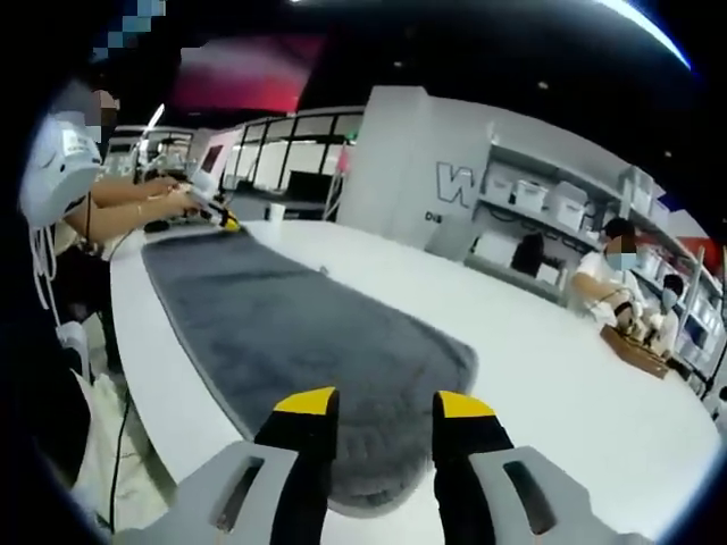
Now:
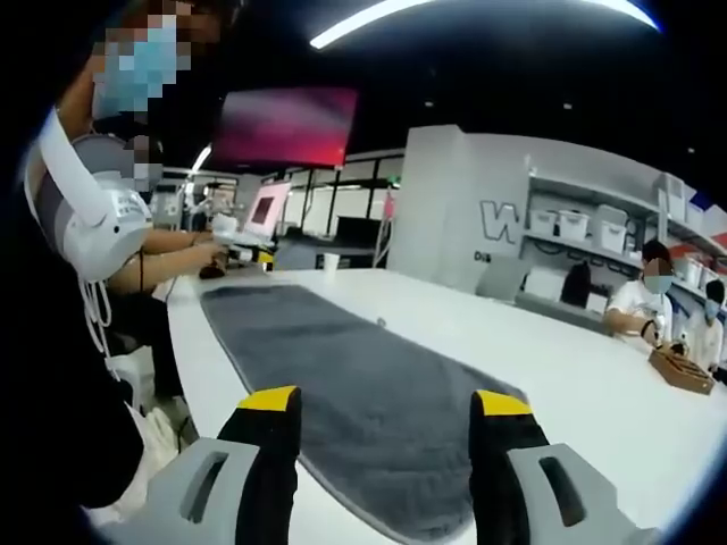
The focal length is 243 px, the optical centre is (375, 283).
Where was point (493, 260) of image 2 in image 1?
[444, 221]
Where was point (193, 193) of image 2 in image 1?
[147, 149]
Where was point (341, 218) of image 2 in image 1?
[293, 173]
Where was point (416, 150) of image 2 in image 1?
[377, 108]
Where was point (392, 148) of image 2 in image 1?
[353, 105]
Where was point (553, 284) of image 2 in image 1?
[504, 250]
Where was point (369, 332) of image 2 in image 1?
[313, 281]
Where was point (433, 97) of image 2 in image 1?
[404, 57]
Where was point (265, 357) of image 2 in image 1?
[200, 305]
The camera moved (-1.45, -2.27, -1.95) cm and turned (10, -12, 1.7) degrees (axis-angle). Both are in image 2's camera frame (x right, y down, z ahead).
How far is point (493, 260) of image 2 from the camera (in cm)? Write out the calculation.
Match in image 1: (444, 221)
Lens distortion: too large to triangulate
Estimated depth ≈ 199.9 cm
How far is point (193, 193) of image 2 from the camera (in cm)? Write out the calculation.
Match in image 1: (147, 149)
Lens distortion: too large to triangulate
Estimated depth ≈ 409.6 cm
